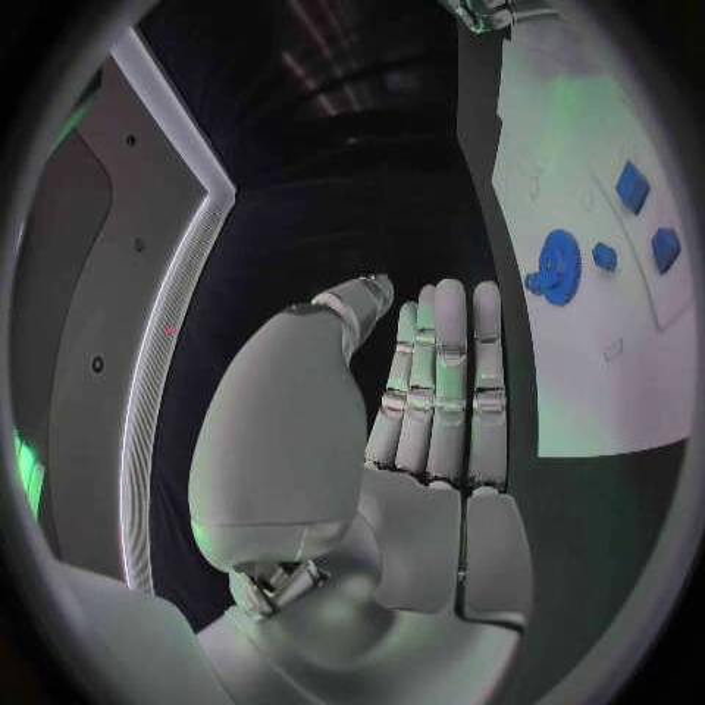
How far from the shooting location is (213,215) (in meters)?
1.27

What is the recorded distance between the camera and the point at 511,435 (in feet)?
0.85

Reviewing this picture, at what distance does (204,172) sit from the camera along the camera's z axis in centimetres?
114.0

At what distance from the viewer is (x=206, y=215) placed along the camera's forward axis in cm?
122.5

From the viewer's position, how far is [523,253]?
213mm

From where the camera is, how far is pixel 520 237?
216 mm

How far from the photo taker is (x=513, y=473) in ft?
0.75

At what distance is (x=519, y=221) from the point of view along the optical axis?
8.42 inches
